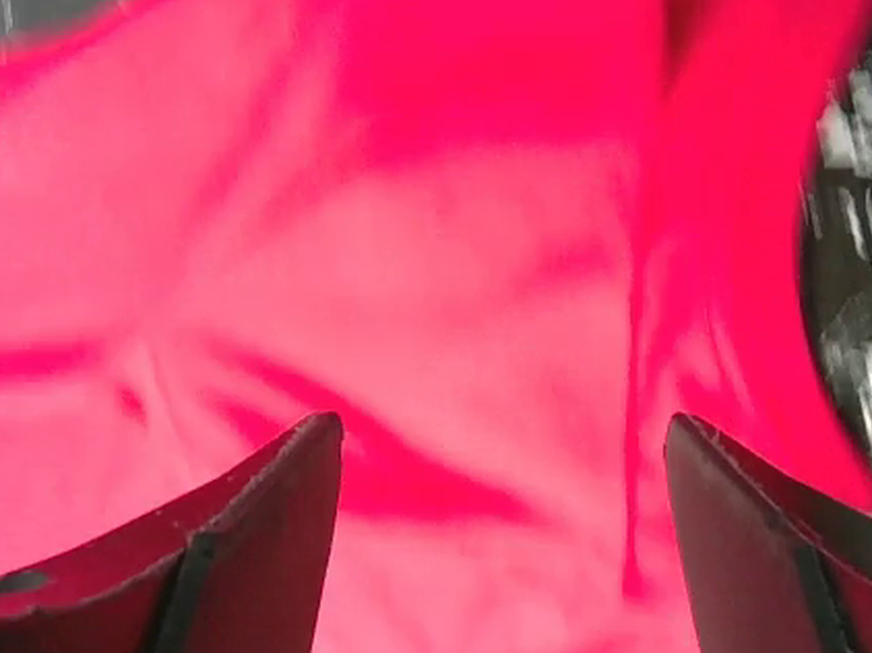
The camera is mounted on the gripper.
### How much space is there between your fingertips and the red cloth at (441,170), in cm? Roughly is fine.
Approximately 9 centimetres.

